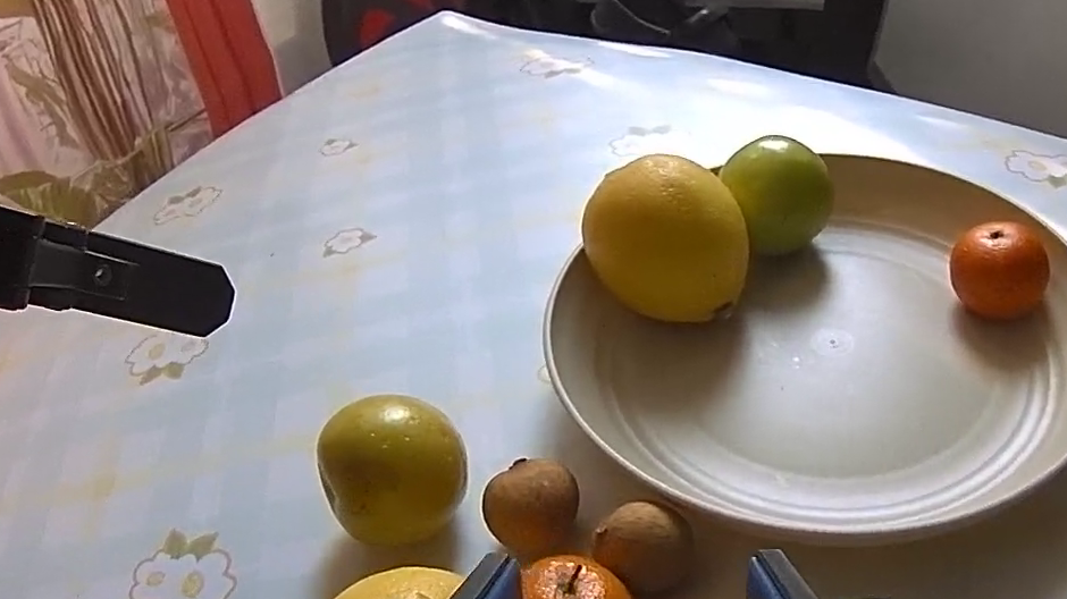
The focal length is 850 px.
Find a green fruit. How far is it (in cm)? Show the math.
Pixel: (779, 194)
Edge pixels: (757, 139), (807, 245)
Size in the image = √((807 − 757)² + (245 − 139)²) = 117 px
Real size ≈ 4.6 cm
Depth = focal length × real size ÷ size in the image = 850 × 4.6 ÷ 117 = 33.4 cm
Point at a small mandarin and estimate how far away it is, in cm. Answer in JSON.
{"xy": [1000, 268], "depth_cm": 28.1}
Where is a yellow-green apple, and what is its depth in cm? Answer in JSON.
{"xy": [391, 470], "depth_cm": 23.8}
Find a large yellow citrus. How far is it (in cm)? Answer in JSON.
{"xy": [665, 237], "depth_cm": 28.9}
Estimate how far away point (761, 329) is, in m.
0.309
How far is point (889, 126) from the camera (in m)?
0.424
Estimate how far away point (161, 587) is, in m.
0.256
